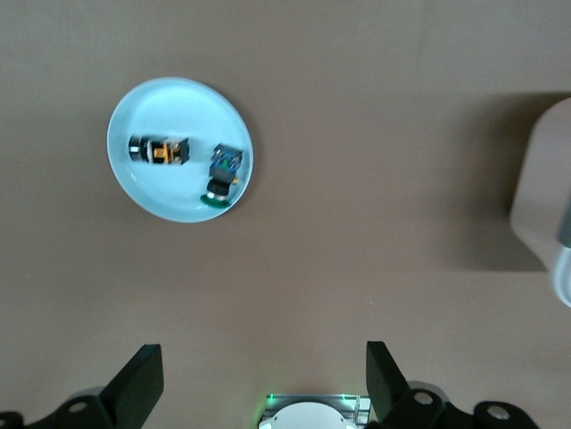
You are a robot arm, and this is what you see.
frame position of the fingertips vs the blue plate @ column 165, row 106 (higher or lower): lower
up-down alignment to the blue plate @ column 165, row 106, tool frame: 17.7 centimeters up
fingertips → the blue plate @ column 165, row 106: 36.1 centimeters
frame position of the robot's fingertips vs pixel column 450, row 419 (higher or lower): higher
